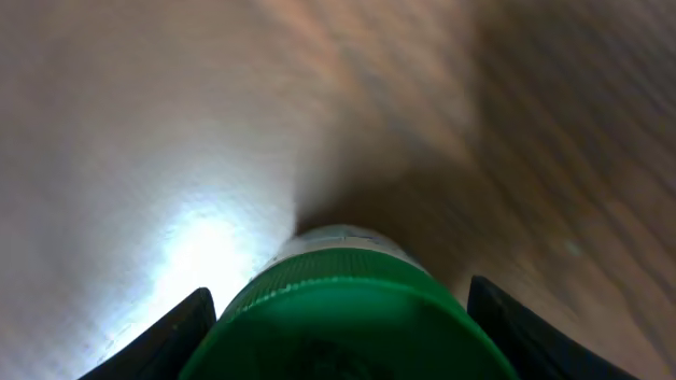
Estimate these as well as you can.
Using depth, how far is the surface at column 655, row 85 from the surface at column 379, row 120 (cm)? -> 11.7
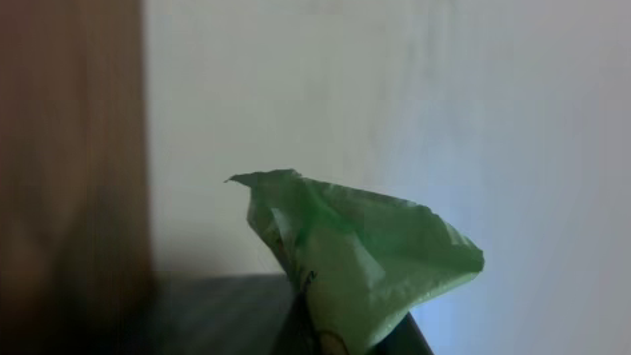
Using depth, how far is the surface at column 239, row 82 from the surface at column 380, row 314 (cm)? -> 15.1
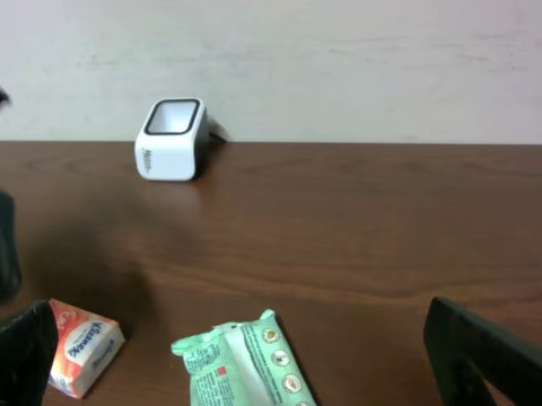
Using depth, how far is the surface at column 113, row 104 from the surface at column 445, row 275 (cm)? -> 56.5
